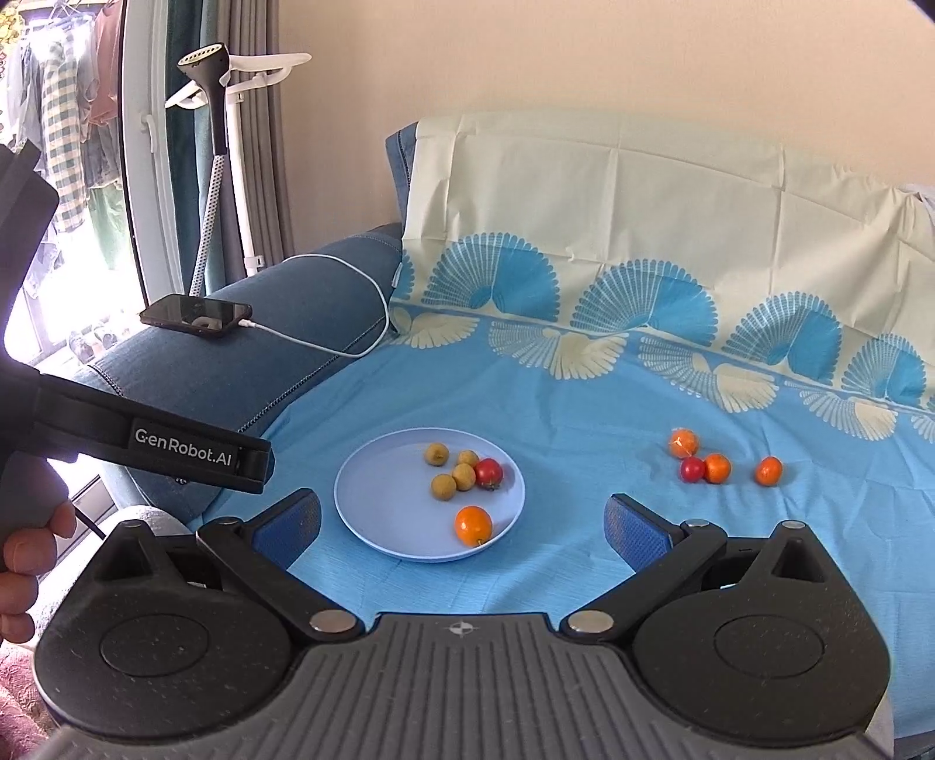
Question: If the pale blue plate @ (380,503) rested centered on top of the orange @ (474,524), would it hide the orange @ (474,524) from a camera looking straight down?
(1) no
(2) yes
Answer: (2) yes

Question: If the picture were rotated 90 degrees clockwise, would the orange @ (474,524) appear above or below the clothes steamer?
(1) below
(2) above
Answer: (1) below

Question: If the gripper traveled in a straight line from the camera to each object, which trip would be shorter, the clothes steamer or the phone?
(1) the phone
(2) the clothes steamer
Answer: (1) the phone

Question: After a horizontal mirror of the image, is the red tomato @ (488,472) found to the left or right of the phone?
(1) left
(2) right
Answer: (1) left

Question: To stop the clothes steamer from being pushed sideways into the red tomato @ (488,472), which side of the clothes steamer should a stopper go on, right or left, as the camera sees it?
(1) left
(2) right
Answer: (2) right

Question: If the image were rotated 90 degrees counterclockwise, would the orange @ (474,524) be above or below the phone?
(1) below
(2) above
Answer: (2) above

